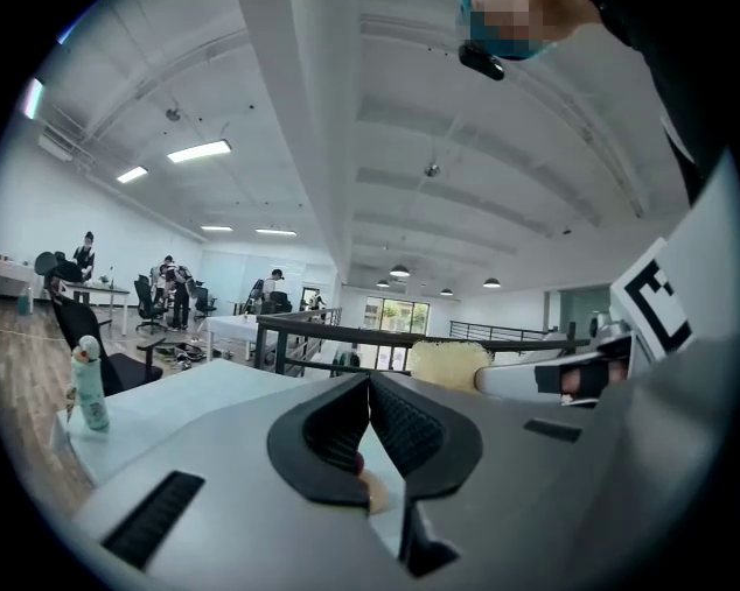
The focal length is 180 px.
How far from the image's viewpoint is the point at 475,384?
144 millimetres

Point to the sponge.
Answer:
(446, 361)

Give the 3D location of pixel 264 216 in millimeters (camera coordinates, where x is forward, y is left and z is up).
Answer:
(4325, 3027, 2269)

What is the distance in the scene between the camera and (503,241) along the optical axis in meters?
4.33

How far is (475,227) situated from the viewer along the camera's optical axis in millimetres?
4072

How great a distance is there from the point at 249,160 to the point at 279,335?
3400 mm

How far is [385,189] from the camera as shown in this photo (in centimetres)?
327.4

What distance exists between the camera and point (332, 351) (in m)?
3.71

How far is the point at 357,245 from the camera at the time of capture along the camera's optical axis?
576.8cm

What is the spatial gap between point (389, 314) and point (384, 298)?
1.907ft

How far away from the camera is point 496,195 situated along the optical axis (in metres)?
2.83

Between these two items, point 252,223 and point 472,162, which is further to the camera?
point 252,223

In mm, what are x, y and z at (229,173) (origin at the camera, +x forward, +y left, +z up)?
(2500, 2828, 2457)

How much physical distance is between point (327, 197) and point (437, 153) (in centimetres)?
207.7

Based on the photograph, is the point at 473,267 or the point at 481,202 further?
the point at 473,267

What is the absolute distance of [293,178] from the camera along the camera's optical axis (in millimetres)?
2934

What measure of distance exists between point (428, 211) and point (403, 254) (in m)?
2.36
